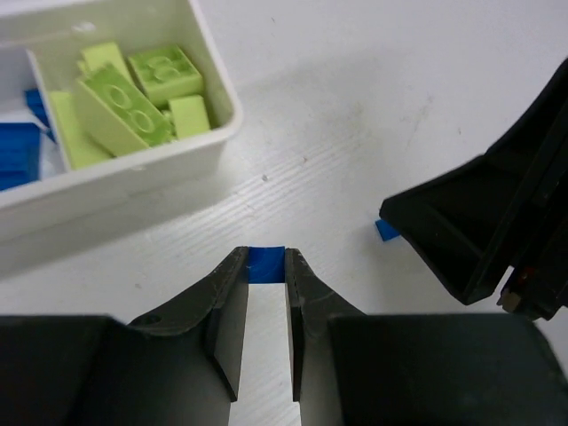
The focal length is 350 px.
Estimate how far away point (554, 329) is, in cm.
25.4
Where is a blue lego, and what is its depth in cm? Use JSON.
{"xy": [264, 259], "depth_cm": 14.7}
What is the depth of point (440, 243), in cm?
17.3
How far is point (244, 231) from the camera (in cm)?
22.6
